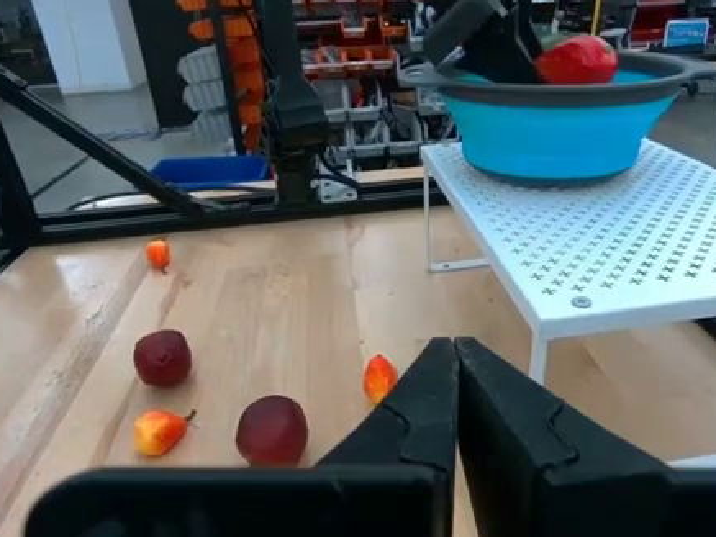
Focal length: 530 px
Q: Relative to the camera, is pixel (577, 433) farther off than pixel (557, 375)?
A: no
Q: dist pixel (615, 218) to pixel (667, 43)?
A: 266.8 cm
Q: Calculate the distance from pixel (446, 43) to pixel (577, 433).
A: 34.7 cm
